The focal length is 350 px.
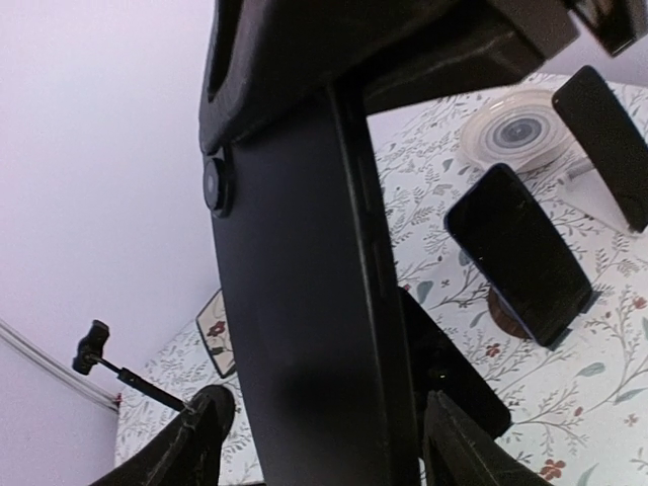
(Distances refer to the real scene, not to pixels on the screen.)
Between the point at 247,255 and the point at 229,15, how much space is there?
0.202 feet

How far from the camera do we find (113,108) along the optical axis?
491 mm

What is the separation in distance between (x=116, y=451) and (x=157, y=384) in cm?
17.9

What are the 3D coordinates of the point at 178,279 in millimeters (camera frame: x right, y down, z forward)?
(-283, 83, 647)

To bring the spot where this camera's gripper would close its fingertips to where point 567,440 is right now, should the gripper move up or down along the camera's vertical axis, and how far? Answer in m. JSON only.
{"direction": "down", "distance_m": 0.099}

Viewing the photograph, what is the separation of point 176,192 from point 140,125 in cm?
14.0

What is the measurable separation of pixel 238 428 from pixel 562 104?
50.6 cm

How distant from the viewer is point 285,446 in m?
0.096

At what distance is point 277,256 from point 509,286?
0.711 ft

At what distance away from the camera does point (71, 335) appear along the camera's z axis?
60.7 cm

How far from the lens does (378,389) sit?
0.058 m

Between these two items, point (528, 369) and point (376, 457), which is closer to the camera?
point (376, 457)

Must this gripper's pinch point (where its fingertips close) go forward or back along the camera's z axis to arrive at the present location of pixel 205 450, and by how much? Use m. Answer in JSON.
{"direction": "back", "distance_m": 0.020}

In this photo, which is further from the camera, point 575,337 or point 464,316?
point 464,316

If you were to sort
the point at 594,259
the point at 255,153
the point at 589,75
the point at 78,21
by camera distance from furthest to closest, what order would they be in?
the point at 78,21, the point at 594,259, the point at 589,75, the point at 255,153

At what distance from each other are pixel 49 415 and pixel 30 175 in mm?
496

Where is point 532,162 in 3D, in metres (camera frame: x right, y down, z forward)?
(0.255, -0.091, 0.357)

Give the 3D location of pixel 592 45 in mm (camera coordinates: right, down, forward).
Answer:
(438, -311, 376)

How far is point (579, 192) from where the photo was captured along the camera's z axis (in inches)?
11.99

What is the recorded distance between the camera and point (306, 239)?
0.067 meters

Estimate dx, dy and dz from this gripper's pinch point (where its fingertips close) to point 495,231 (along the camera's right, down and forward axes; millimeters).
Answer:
(127, -57, 136)

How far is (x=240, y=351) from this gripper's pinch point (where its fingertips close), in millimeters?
34

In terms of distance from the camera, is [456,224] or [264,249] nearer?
[264,249]

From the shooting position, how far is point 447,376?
0.209m

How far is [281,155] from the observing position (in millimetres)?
70

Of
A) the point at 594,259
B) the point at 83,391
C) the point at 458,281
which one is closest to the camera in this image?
the point at 594,259

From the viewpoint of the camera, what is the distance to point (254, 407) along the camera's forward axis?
108mm
